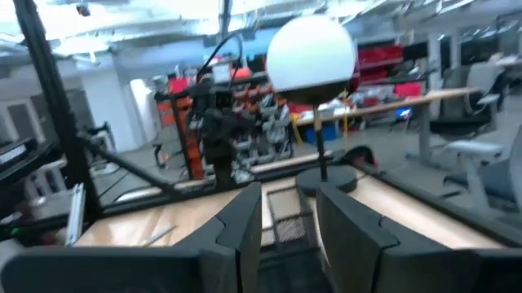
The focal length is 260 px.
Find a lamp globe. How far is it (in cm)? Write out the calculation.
Position in the image: (310, 52)
Edge pixels: (266, 60), (356, 60)
Size in pixels = 356 - 266 = 90 px
Actual size ~ 19.5 cm
Depth = focal length * actual size / size in pixels = 260 * 19.5 / 90 = 56.3 cm
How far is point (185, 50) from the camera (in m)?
5.132
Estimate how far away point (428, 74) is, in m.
4.006
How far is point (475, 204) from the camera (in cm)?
131.7
